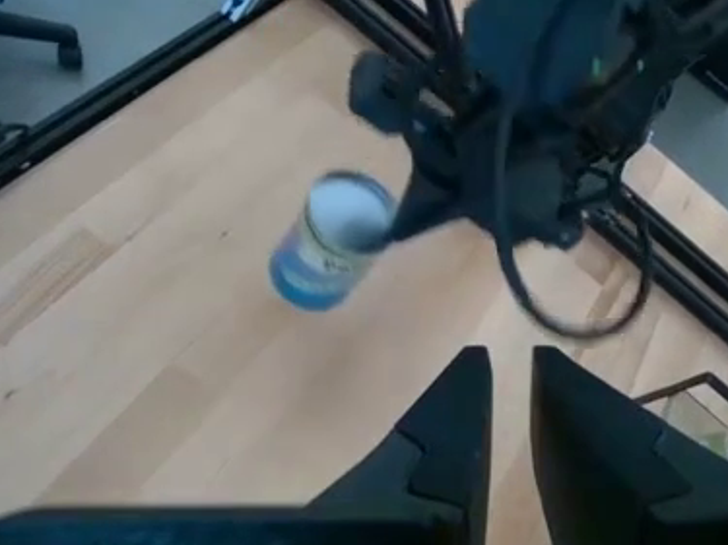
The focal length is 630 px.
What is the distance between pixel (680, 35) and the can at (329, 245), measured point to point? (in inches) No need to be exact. roughly 10 inches
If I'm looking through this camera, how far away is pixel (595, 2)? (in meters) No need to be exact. roughly 0.25 meters
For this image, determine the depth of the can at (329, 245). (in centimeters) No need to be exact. roughly 44 centimeters
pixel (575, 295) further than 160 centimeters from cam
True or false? false
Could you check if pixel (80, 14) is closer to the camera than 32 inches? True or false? false
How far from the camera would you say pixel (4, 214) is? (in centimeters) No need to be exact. roughly 53 centimeters
